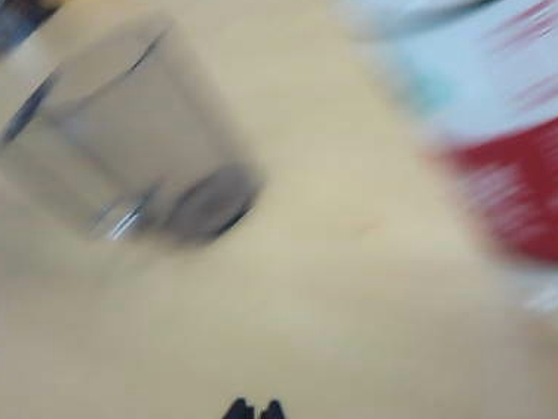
Range to pixel (135, 231)? Measure in inches. -> 16.1
What is the range offset of pixel (80, 308) behind pixel (117, 141)? Measure in inches. -> 2.6
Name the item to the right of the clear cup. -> A blurry white and red container is to the right of the clear cup.
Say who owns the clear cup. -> Can't tell from the photo.
Which object has the greater depth, pixel (229, 48) or the mug at (129, 132)? -> pixel (229, 48)
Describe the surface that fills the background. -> It is a plain, light tan surface, possibly a wooden tabletop.
